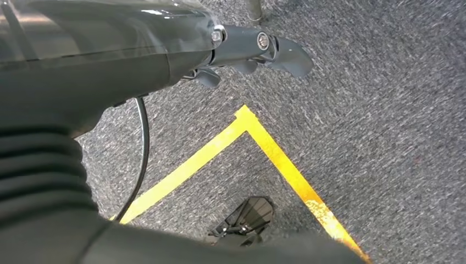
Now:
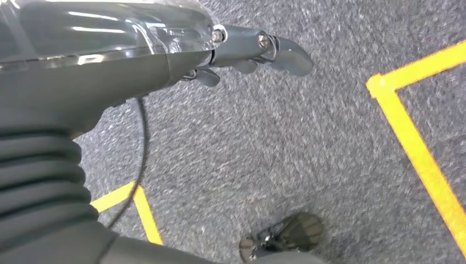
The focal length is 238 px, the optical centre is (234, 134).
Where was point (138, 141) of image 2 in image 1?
hidden
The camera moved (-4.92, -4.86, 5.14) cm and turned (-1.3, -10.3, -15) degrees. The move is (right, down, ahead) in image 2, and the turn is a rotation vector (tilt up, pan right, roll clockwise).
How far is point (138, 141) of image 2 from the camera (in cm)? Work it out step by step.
Match in image 1: hidden, so can't triangulate
Depth by eye ≈ 82.8 cm
